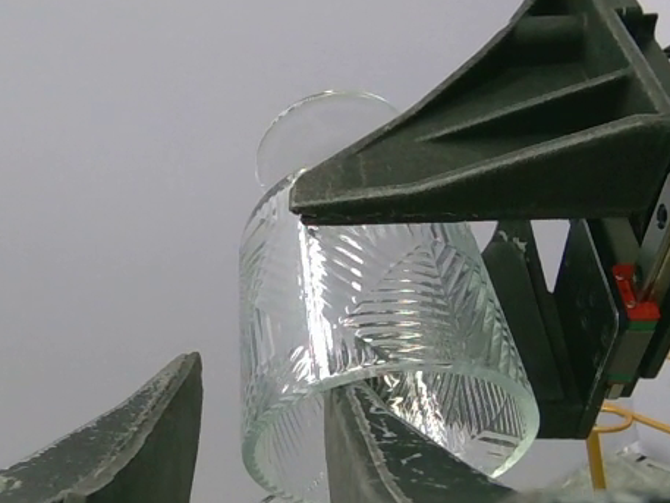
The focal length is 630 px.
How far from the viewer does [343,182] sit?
0.496 feet

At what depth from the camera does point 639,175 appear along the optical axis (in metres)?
0.140

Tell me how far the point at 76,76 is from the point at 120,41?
0.054 metres

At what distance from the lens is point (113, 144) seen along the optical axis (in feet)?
1.958

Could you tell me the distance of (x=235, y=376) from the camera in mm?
669

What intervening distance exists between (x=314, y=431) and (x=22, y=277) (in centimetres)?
49.5

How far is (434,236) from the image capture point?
157 millimetres

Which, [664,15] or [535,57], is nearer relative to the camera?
[535,57]

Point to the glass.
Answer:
[373,318]

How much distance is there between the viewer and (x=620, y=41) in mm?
154

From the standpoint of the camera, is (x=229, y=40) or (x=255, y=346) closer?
(x=255, y=346)

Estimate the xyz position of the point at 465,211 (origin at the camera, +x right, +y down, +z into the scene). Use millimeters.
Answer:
(29, -9, 147)

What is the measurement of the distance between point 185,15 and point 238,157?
145 mm

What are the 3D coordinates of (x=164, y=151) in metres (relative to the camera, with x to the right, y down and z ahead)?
(-0.168, -0.098, 0.620)

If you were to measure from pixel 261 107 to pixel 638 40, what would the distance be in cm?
52.5

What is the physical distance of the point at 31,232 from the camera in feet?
1.856

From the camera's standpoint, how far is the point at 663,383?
91.4 centimetres

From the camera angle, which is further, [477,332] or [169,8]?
[169,8]
